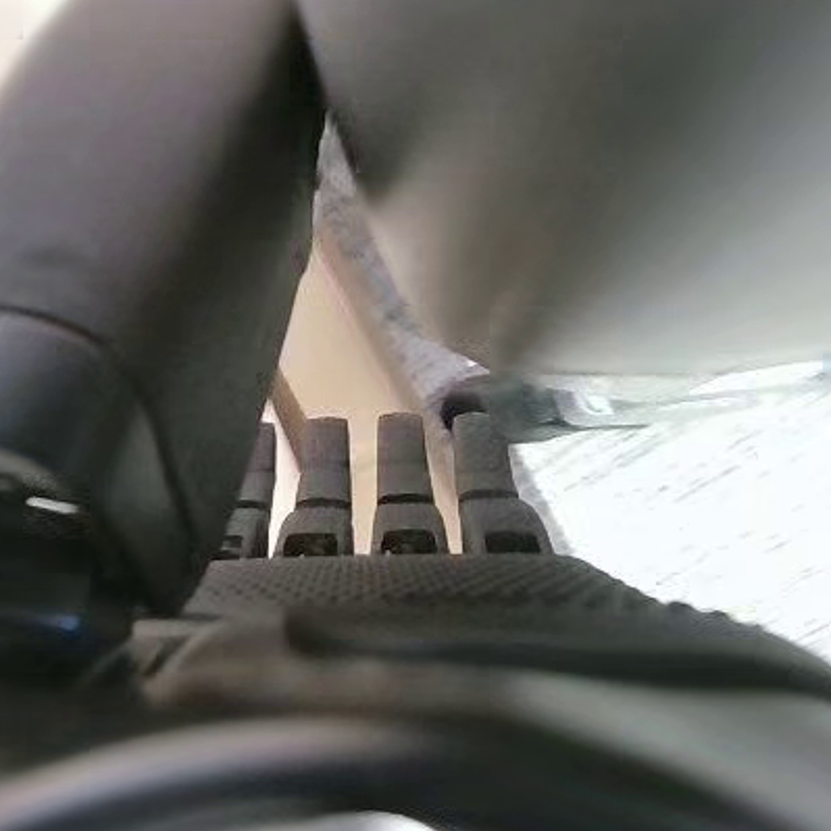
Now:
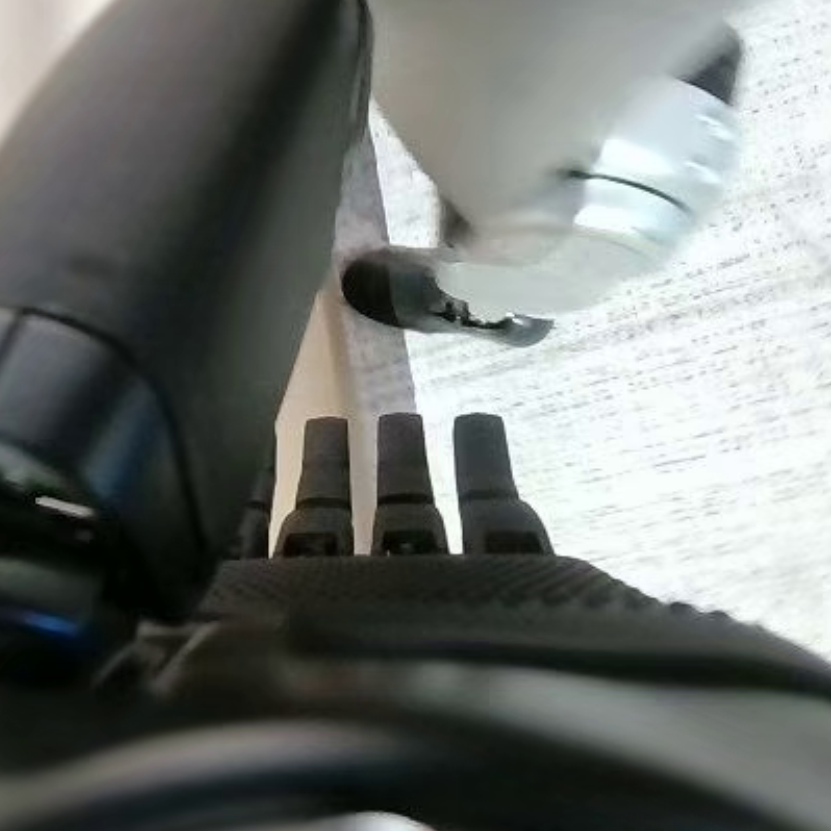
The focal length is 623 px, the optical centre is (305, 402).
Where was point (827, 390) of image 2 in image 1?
out of view
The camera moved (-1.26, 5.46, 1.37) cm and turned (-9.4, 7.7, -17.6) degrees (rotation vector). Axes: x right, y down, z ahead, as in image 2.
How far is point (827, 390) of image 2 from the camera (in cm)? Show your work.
Match in image 1: out of view, so can't triangulate
Depth by eye ≈ 58.8 cm
